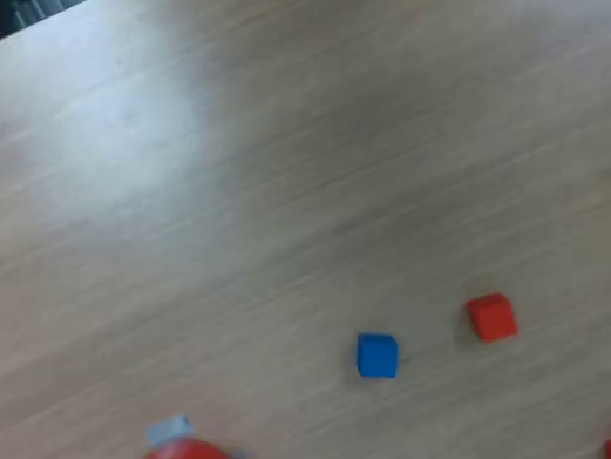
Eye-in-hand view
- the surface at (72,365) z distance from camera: 0.526 m
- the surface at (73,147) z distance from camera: 0.506 m
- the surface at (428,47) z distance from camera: 0.507 m
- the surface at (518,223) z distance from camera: 0.526 m
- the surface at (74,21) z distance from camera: 0.495 m
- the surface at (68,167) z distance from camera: 0.508 m
